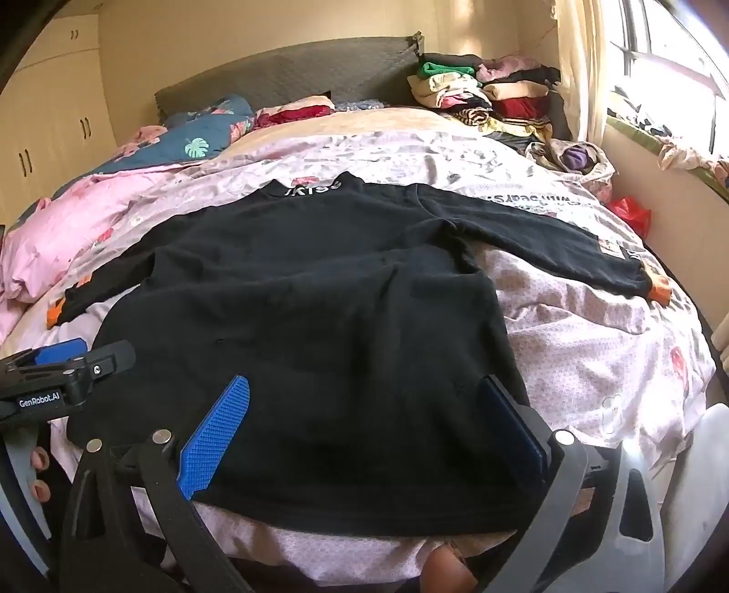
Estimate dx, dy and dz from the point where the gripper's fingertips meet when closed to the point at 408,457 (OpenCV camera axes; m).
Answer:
(0.025, 0.054, 0.012)

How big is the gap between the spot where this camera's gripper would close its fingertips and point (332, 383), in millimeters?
54

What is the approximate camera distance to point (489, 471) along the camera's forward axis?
12.9 centimetres

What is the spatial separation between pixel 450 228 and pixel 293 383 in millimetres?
213

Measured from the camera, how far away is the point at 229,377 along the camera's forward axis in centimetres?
18.7

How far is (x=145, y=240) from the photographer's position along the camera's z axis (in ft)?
1.196

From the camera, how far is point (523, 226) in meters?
0.301

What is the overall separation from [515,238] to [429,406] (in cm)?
22.1

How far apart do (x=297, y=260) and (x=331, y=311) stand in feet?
0.338

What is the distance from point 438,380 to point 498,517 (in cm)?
10.0

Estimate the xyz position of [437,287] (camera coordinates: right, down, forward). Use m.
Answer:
(0.061, -0.010, 0.222)

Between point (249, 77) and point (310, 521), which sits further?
point (249, 77)

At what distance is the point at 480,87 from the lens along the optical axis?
3.968ft

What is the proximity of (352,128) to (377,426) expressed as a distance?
111.4 centimetres

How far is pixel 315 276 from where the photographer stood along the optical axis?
9.70 inches

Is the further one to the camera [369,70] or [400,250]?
[369,70]

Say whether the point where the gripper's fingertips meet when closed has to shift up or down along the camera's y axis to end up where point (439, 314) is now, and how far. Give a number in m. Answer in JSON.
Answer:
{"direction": "up", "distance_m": 0.025}

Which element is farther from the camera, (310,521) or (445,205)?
(445,205)

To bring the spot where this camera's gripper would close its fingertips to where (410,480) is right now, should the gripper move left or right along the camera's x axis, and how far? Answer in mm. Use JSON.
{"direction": "right", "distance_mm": 26}

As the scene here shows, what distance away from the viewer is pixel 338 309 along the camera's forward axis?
0.694ft

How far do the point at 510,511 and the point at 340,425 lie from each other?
12.1 centimetres

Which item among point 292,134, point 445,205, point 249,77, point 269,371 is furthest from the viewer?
point 249,77

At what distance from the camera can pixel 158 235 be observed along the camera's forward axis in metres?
0.362

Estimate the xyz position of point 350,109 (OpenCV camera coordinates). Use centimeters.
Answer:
(-7.7, -124.1, 152.1)

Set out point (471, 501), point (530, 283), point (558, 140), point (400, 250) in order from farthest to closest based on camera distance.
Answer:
point (558, 140), point (400, 250), point (530, 283), point (471, 501)

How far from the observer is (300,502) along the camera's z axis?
0.426 ft

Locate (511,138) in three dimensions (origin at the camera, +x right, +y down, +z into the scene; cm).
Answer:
(89.0, -95.8, 129.3)
